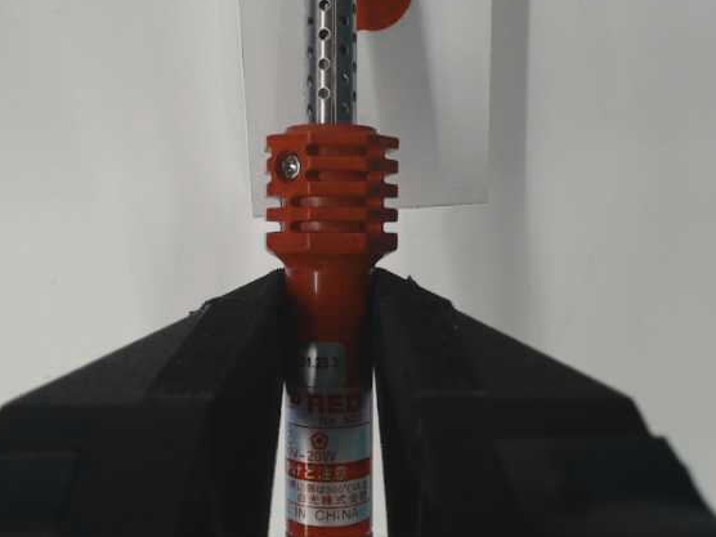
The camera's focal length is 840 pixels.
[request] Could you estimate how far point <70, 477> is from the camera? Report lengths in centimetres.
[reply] approx. 6.9 centimetres
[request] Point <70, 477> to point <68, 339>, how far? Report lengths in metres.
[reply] approx. 0.156 metres
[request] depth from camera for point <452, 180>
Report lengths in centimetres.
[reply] approx. 19.3 centimetres
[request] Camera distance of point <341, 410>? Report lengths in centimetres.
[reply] approx. 14.9 centimetres
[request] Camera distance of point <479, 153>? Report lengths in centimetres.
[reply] approx. 19.4 centimetres
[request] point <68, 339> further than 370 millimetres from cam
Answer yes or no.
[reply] no
